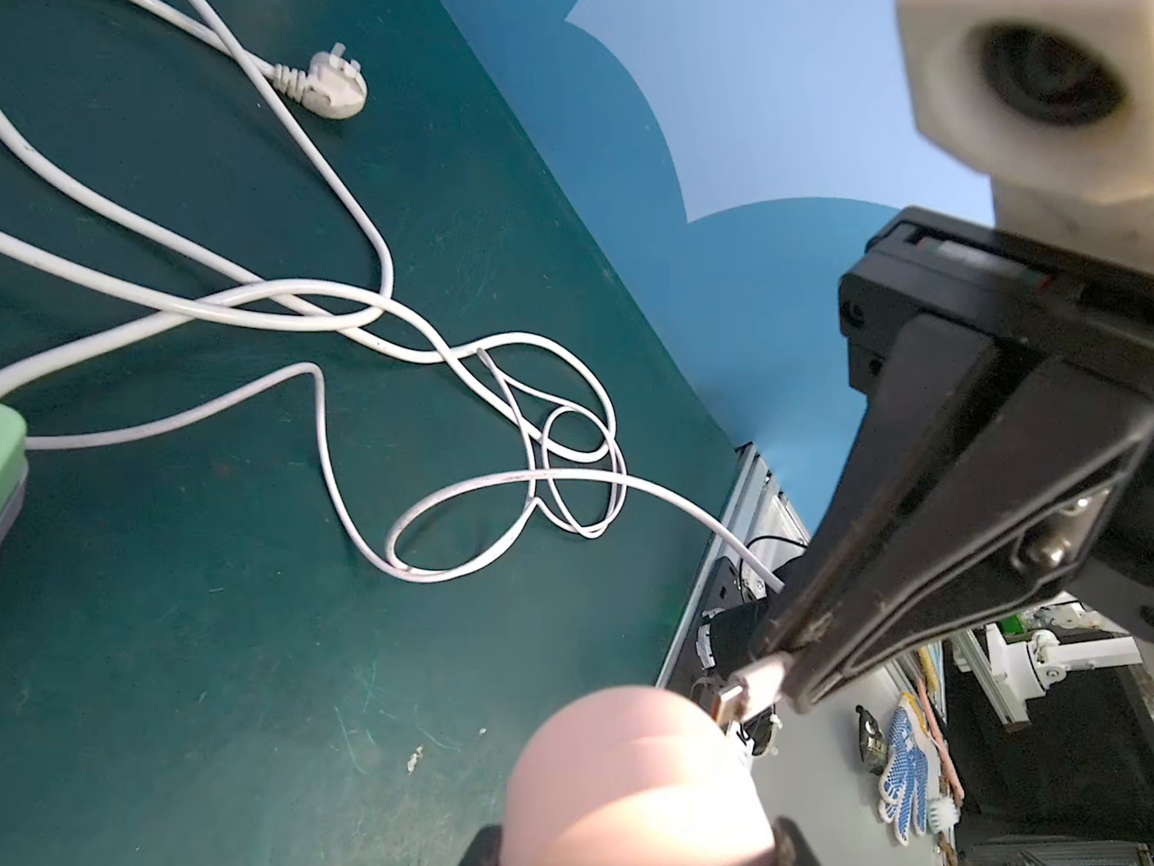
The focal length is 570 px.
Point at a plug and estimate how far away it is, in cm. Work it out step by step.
Position in the image: (333, 91)
Endpoints: (291, 98), (361, 74)
Apparent size = sqrt((361 - 291)^2 + (98 - 74)^2) = 74 px
Actual size ≈ 4.6 cm
Distance = focal length * actual size / apparent size = 570 * 4.6 / 74 = 35.4 cm
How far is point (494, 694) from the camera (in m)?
0.338
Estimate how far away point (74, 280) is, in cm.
23.5
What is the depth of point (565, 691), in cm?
37.8
